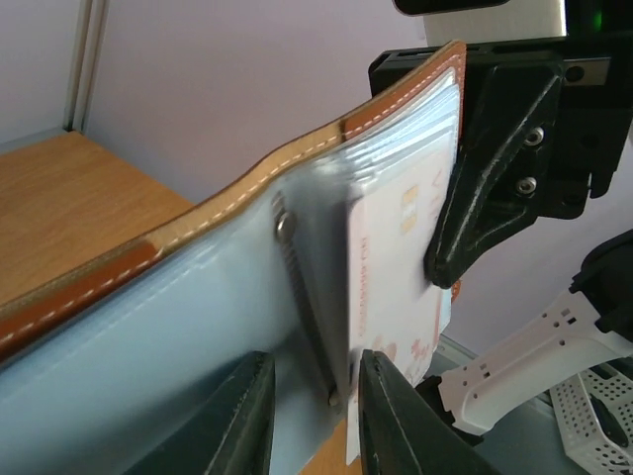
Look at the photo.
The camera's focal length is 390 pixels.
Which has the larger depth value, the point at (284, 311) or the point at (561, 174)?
the point at (561, 174)
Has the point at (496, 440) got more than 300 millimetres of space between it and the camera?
yes
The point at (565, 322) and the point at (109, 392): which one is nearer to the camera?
the point at (109, 392)
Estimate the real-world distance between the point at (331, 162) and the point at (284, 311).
35 millimetres
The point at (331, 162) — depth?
77 millimetres
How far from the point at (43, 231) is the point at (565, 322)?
654 millimetres
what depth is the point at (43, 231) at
536 millimetres
